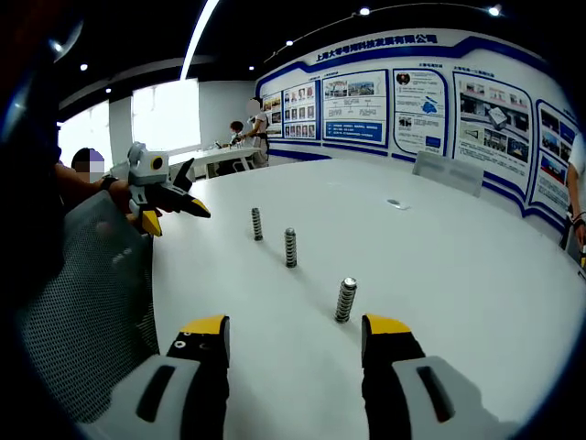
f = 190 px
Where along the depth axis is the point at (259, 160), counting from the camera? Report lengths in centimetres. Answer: Roughly 256.2 centimetres.
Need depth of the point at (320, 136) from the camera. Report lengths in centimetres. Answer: Estimated at 294.6 centimetres.
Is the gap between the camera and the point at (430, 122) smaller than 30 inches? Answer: no
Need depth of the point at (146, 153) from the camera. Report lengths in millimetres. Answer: The depth is 235 millimetres.
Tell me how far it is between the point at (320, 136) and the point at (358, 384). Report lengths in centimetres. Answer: Somewhere around 327.5 centimetres.
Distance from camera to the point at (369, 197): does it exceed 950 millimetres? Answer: no
